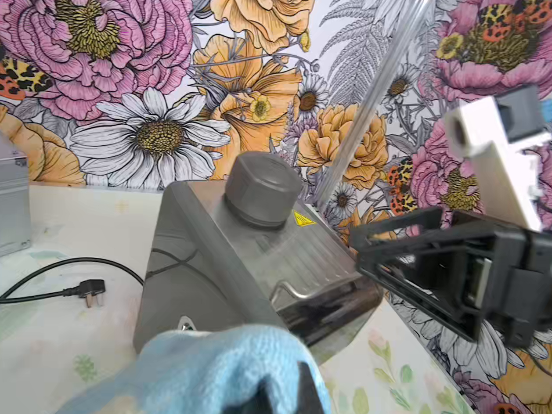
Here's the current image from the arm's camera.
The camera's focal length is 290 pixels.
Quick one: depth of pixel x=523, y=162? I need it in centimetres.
Roughly 18.7 cm.
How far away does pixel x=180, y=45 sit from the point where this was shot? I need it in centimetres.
Roughly 62.8 cm from the viewpoint.
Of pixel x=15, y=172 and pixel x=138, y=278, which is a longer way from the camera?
Pixel x=138, y=278 sits farther back.
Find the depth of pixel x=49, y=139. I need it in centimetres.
62.1 cm or so.
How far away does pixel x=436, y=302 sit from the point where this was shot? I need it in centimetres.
The depth is 18.3 cm.
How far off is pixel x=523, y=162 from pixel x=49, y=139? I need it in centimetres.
They're about 76.1 cm apart.
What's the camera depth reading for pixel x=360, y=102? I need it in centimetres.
The depth is 92.5 cm.
